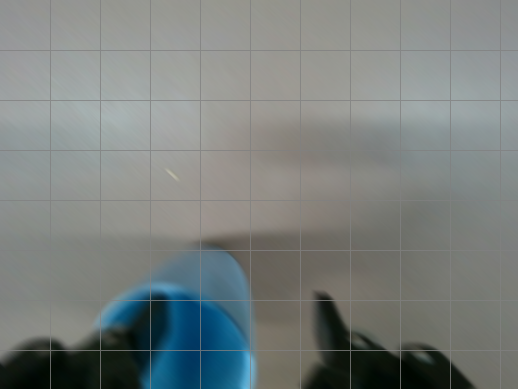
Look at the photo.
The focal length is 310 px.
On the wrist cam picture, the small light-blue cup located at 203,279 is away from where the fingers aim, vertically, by 1.6 centimeters up.
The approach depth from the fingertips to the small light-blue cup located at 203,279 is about 1.2 centimeters.
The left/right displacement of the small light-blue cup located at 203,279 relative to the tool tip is 2.2 centimeters left.
